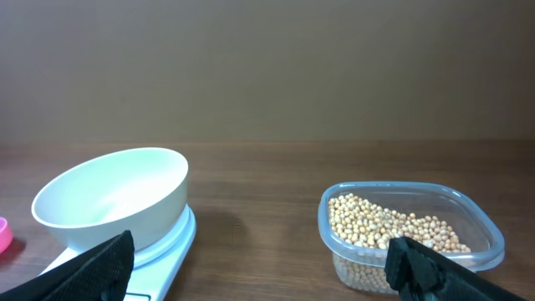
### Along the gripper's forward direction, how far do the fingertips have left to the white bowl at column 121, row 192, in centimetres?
25.5

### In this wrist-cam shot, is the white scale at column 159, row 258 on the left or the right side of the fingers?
left

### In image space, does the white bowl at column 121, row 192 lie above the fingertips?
Yes.

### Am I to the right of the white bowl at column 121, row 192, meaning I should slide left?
Yes.

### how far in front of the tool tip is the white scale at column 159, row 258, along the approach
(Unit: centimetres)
15.5

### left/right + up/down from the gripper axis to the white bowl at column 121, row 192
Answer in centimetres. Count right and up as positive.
[-20.8, -14.6]

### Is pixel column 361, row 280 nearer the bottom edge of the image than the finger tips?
Yes.

